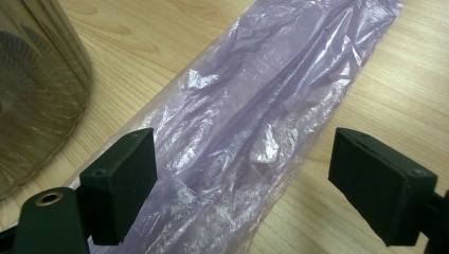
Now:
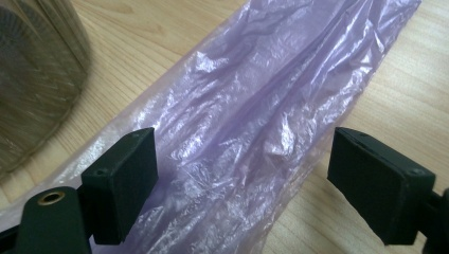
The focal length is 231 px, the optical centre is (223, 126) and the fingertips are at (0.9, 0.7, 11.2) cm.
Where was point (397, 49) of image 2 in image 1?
[374, 61]
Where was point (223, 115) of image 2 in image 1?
[213, 127]
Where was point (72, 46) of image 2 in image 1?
[75, 67]
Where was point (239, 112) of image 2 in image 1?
[228, 125]
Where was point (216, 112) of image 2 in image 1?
[207, 126]
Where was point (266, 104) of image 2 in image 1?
[250, 117]
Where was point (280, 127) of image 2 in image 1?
[264, 138]
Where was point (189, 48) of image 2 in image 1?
[182, 66]
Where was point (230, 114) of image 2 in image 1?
[220, 127]
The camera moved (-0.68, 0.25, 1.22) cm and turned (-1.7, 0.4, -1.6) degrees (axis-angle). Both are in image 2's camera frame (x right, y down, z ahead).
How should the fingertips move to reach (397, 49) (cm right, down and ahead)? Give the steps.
Same point in image 1: (374, 61)
Lens distortion: small
Corrected for the turn = (374, 61) rotated by (1.7, -0.4, 1.6) degrees = (375, 58)
Parallax in x = 375 − 397 = -22 px
Pixels from centre = 375 − 223 = 152 px
Depth = (focal length × move right − pixels from centre × move ahead) ÷ parallax = (231 × (-0.68) − 152 × 1.22) ÷ (-22) = (-157.08 − 185.44) ÷ (-22) = -342.52 ÷ (-22) = 15.6 cm
Right of the camera ≈ 11.9 cm
Down from the camera ≈ -5.3 cm
Offset = (right, down, depth) − fingertips = (11.9, -5.3, 15.6) − (0.9, 0.7, 11.2) = (11.0, -6.0, 4.4) cm
Between the fingers? no
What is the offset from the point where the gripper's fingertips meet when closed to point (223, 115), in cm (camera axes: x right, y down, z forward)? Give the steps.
Same point in image 1: (213, 127)
Lens distortion: small
Corrected for the turn = (213, 127) rotated by (1.7, -0.4, 1.6) degrees = (211, 120)
Parallax in x = 211 − 223 = -12 px
Pixels from centre = 211 − 223 = -12 px
Depth = (focal length × move right − pixels from centre × move ahead) ÷ parallax = (231 × (-0.68) − (-12) × 1.22) ÷ (-12) = (-157.08 − (-14.64)) ÷ (-12) = -142.44 ÷ (-12) = 11.9 cm
Right of the camera = (x − centre x) × depth ÷ focal length = (223 − 223) × 11.9 ÷ 231 = 0.0 cm
Down from the camera = (y − centre y) × depth ÷ focal length = (115 − 126) × 11.9 ÷ 231 = -0.6 cm
Offset = (right, down, depth) − fingertips = (0.0, -0.6, 11.9) − (0.9, 0.7, 11.2) = (-0.9, -1.3, 0.7) cm
Between the fingers? maybe
